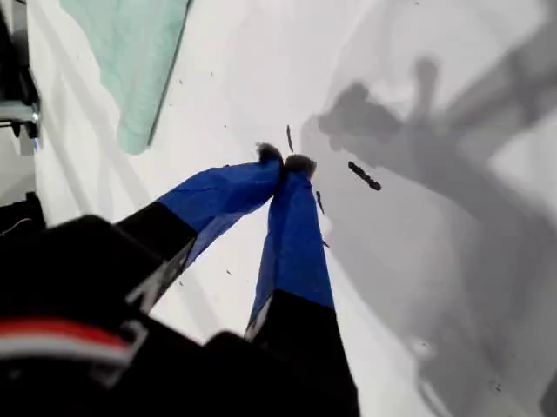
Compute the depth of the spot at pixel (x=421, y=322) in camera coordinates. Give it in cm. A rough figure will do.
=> The depth of the spot at pixel (x=421, y=322) is 17 centimeters.
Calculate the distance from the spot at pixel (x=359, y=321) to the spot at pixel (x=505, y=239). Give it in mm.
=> As the crow flies, the spot at pixel (x=359, y=321) to the spot at pixel (x=505, y=239) is 81 millimeters.
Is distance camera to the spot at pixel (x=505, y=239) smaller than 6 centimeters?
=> no
